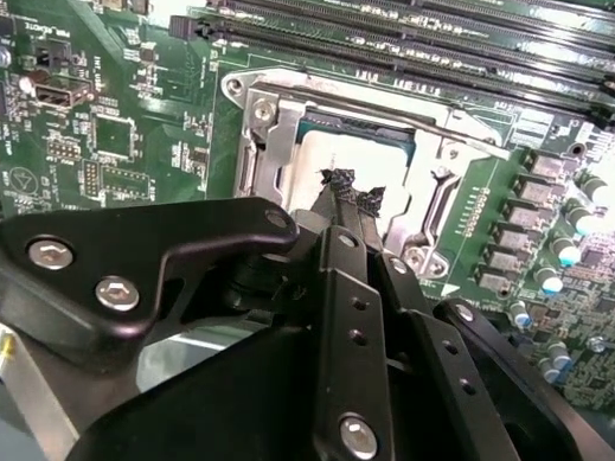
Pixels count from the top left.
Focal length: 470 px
- Kindly provide the distance between the surface at 186,266 and the cpu cover @ 347,104. I need it in inches. Number only.
= 3.9
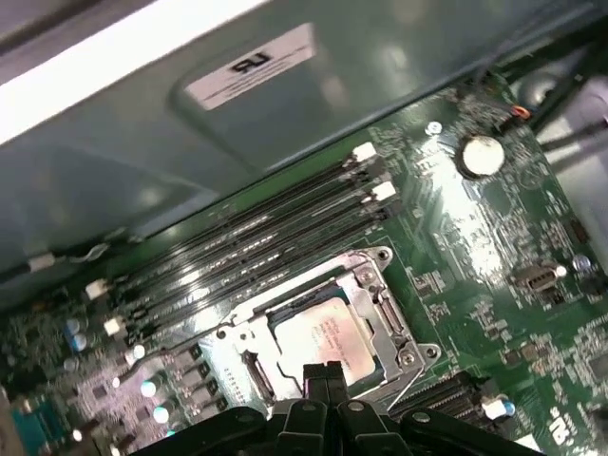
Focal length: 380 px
- Kindly provide the distance between the cpu cover @ 379,284 and the surface at 16,373. I need it in inches. Number only.
= 7.7
